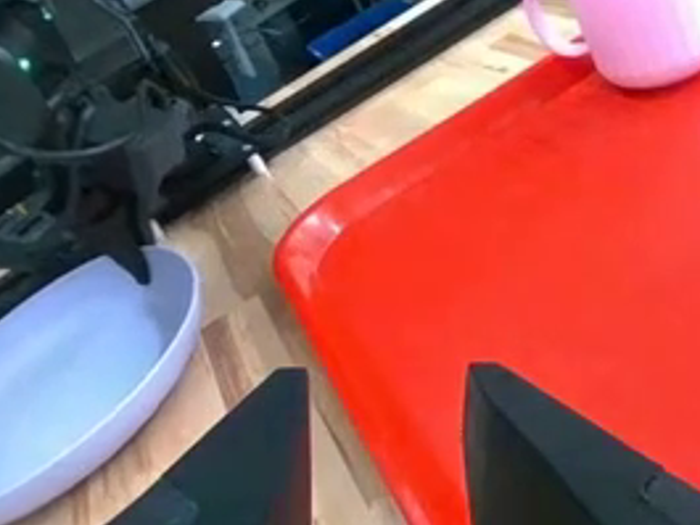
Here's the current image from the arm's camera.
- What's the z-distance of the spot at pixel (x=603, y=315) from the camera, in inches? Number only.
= 15.0
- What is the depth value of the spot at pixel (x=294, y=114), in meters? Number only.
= 0.806
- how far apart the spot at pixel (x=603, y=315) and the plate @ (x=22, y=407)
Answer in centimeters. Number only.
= 40.6
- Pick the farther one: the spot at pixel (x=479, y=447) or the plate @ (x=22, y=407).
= plate @ (x=22, y=407)
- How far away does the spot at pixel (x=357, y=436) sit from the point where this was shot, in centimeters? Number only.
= 39.5
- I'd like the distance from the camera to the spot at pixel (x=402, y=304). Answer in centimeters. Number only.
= 46.3
